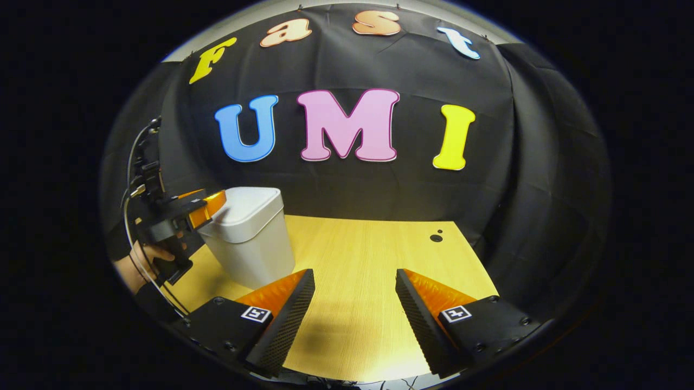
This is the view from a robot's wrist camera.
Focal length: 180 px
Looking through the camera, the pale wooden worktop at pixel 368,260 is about 560 mm away.
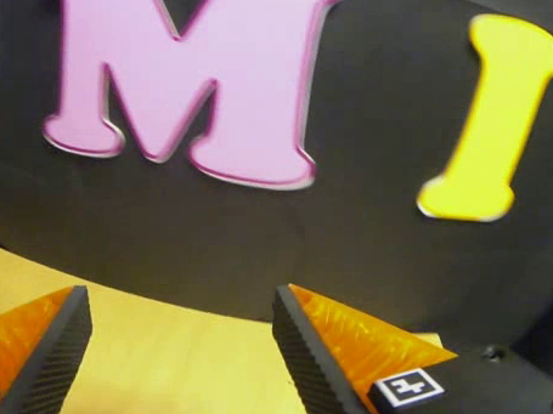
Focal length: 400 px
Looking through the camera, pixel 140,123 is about 435 mm away.
